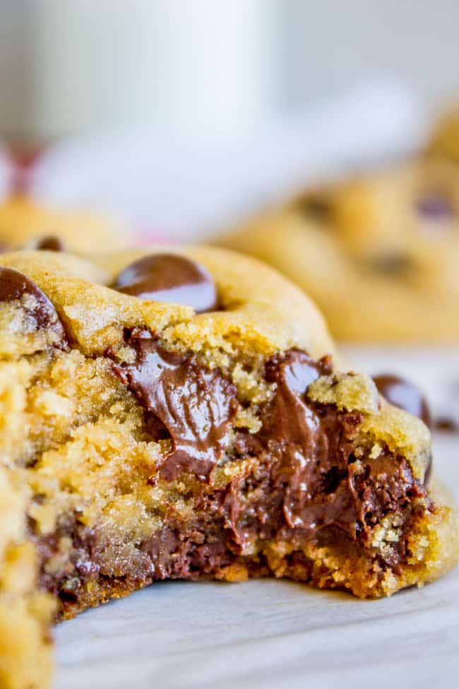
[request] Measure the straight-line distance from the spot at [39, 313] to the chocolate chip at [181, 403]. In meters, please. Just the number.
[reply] 0.017
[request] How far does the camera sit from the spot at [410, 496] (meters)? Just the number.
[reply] 0.127
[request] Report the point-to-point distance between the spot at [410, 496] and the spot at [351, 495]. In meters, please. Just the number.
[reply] 0.006
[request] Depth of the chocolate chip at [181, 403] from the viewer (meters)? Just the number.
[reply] 0.127
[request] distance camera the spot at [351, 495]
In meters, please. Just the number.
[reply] 0.128
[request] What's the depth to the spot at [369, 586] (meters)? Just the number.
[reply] 0.127
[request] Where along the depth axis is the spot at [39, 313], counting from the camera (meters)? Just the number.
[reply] 0.123
